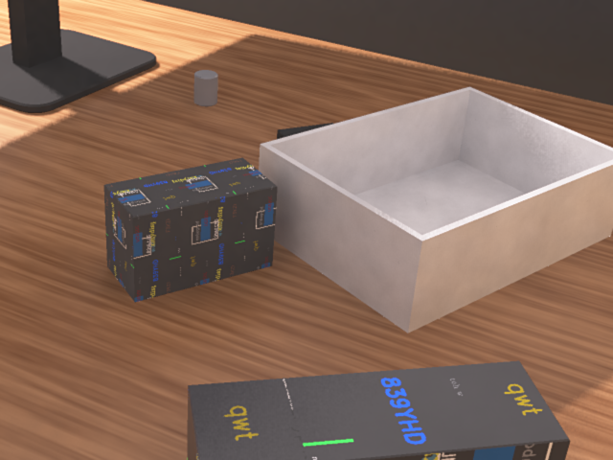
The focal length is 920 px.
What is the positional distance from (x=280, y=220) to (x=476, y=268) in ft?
0.555

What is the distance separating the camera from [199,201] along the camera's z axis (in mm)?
678

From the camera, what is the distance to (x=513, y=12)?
127.4 centimetres

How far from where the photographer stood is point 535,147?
864 millimetres

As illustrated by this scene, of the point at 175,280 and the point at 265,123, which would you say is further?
the point at 265,123

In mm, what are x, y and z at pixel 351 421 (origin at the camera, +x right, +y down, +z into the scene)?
(23, 101, 485)

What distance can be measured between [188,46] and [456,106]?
0.435m

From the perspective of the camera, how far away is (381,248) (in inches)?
26.65

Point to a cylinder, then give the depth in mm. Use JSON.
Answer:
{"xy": [206, 87], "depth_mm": 1013}

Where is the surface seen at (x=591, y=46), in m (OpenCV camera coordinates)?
(0.386, -0.249, 1.247)

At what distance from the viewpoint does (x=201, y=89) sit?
1.014 metres

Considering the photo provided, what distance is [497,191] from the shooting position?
0.888m

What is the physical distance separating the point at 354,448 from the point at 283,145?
1.170 feet

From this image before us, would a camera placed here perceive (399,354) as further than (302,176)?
No

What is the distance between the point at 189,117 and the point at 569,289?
454 mm

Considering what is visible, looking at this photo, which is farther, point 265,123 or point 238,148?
point 265,123

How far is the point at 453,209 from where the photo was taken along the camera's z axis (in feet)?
2.785

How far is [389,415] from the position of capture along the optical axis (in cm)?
49.1
